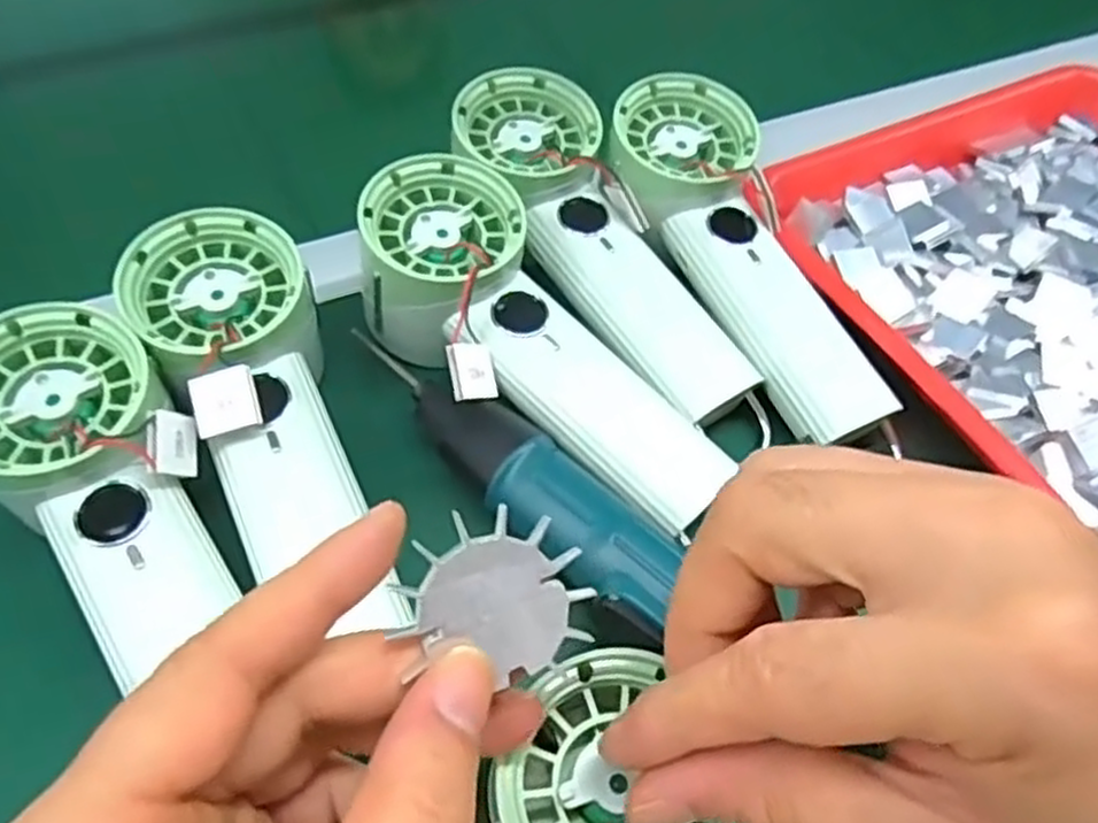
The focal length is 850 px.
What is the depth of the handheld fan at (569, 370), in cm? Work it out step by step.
Endpoints: (389, 164), (707, 505)
Physical size ≈ 17.9 cm
Apparent size = √((707 - 389)² + (505 - 164)²) = 466 px
Depth = focal length · physical size / apparent size = 850 · 17.9 / 466 = 32.7 cm
